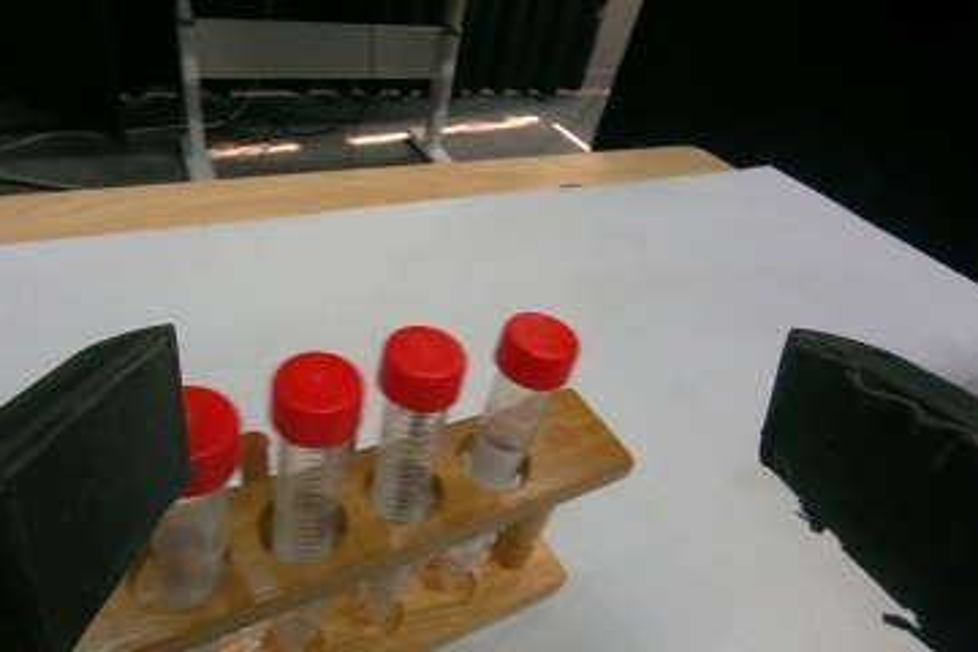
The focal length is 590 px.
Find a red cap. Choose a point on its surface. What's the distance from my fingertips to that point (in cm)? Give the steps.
Where the fingertips would meet: pixel (469, 366), depth ≈ 11.4 cm
Red cap: pixel (316, 389), depth ≈ 12.7 cm
Forward = object depth − fingertip depth = 12.7 − 11.4 = 1.3 cm
Right of the fingertips ≈ -3.2 cm
Down from the fingertips ≈ 0.6 cm
Total distance = √(forward² + right² + down²) = √(1.3² + (-3.2)² + 0.6²) = 3.5 cm
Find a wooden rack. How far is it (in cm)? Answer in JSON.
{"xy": [580, 457], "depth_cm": 18.6}
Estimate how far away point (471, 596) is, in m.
0.22
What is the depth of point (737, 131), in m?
1.34
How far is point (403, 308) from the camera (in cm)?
36.5
